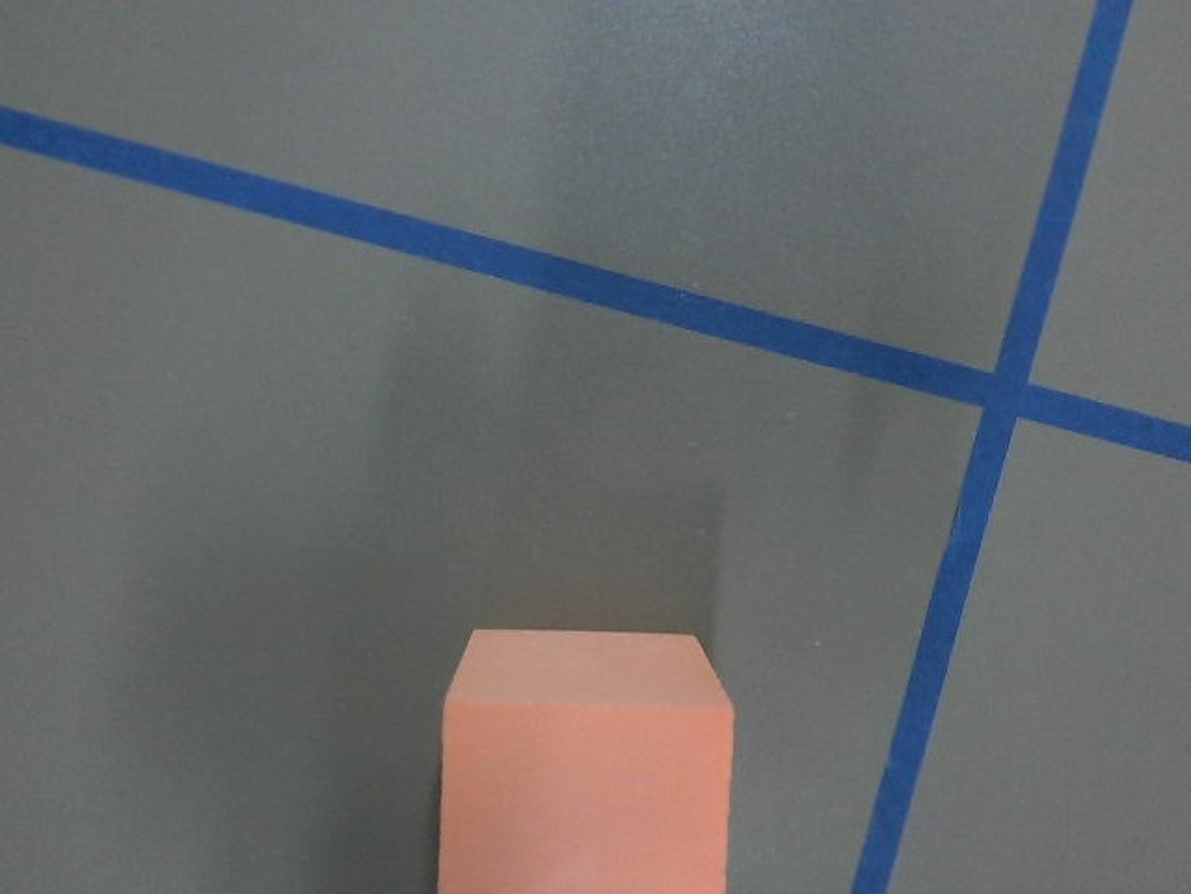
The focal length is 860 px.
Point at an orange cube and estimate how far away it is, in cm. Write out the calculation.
Position in the image: (588, 740)
Opposite edges: (443, 761), (730, 767)
Span in the image = √((730 - 443)² + (767 - 761)²) = 287 px
Real span ≈ 6.1 cm
Depth = focal length · real span / span in the image = 860 · 6.1 / 287 = 18.3 cm
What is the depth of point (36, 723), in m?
0.241
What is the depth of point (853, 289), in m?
0.243
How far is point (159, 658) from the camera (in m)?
0.241
